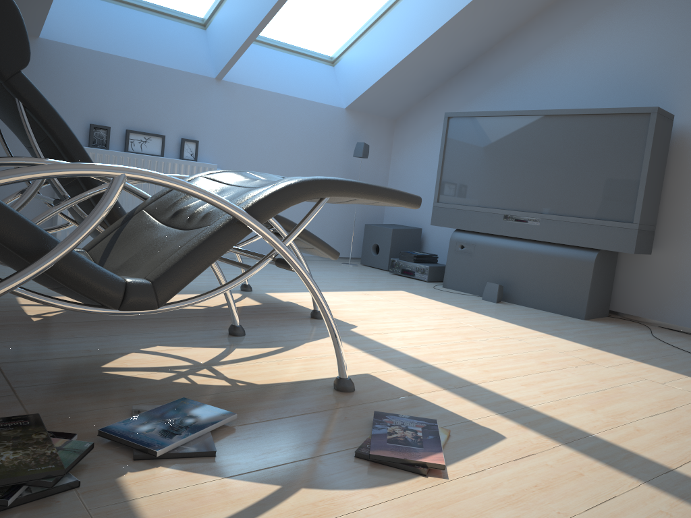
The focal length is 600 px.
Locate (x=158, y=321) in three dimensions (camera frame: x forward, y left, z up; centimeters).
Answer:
(272, 85, -28)

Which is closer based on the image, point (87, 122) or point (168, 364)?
point (168, 364)

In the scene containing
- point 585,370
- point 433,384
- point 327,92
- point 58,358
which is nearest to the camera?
point 58,358

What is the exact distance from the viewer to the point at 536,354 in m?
2.91

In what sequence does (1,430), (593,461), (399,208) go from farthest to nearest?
(399,208) → (593,461) → (1,430)

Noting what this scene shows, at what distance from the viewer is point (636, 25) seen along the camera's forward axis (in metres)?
4.34

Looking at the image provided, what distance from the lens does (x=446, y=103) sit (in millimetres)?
5727

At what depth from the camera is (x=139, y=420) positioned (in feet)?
5.03

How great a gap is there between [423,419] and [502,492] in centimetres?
39

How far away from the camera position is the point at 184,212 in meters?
2.02

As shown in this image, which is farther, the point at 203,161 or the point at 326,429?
the point at 203,161

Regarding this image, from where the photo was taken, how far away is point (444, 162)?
198 inches

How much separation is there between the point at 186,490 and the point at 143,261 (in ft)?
2.64

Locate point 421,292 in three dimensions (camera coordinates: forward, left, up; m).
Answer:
(4.55, -0.58, -0.25)

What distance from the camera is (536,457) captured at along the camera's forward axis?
166 centimetres

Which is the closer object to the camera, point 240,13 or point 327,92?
point 240,13

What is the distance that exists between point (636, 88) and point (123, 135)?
382 cm

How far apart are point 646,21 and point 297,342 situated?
355 centimetres

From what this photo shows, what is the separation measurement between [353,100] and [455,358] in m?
3.67

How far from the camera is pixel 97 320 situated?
2.62 m

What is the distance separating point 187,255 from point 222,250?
0.34 ft

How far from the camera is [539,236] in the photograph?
14.4 feet

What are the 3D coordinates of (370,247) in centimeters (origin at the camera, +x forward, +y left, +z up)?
(583, -24, 11)
